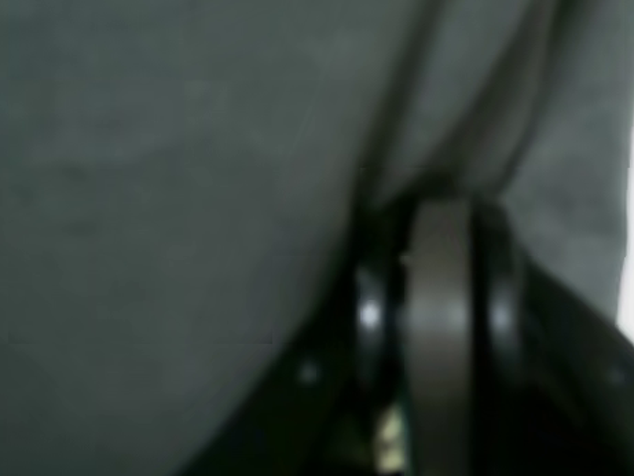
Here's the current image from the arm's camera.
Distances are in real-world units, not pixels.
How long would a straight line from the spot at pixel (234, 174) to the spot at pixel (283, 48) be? About 23mm.
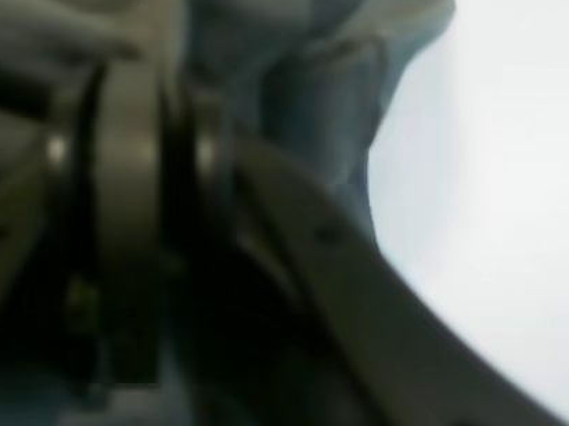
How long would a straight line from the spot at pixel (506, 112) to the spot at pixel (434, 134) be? About 28mm.
